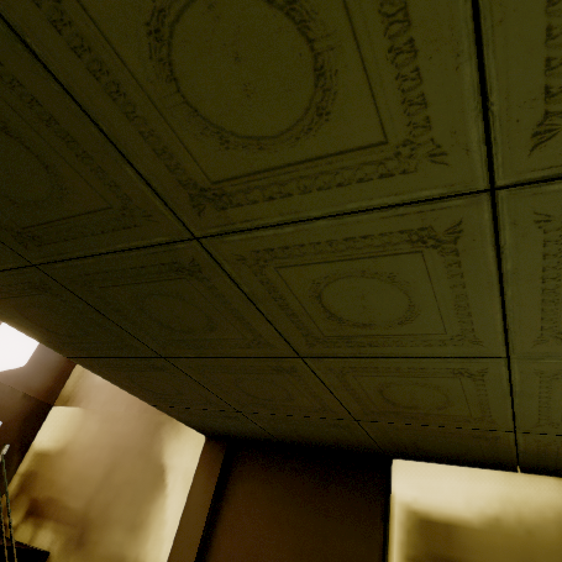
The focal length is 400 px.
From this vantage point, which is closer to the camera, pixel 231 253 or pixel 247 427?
pixel 231 253

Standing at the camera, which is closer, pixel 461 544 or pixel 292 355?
pixel 292 355

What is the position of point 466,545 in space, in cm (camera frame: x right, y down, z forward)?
(137, 193, 301)

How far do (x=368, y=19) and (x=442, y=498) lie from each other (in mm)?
3528

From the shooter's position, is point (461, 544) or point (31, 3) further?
point (461, 544)

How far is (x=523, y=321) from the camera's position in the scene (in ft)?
4.83

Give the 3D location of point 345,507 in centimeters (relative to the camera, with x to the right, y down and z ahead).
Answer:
(56, 192, 352)

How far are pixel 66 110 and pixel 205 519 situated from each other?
155 inches

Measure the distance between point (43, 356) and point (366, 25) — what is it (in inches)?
254

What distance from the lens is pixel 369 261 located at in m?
1.37

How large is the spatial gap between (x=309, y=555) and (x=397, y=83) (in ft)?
12.3

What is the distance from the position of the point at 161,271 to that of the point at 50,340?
1.63 metres

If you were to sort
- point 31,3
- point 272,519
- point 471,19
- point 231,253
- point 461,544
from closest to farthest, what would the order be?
point 471,19
point 31,3
point 231,253
point 461,544
point 272,519

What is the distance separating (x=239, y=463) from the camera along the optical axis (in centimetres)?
418

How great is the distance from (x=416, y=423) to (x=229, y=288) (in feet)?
5.60

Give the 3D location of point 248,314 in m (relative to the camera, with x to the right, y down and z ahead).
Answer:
(-0.15, 0.15, 1.90)

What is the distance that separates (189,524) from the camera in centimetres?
400

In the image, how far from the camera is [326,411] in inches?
113

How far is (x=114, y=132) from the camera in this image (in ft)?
3.75

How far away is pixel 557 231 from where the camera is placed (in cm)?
108

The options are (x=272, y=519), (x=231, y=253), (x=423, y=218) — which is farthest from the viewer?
(x=272, y=519)

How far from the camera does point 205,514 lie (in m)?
3.98

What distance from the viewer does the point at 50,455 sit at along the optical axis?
17.8ft
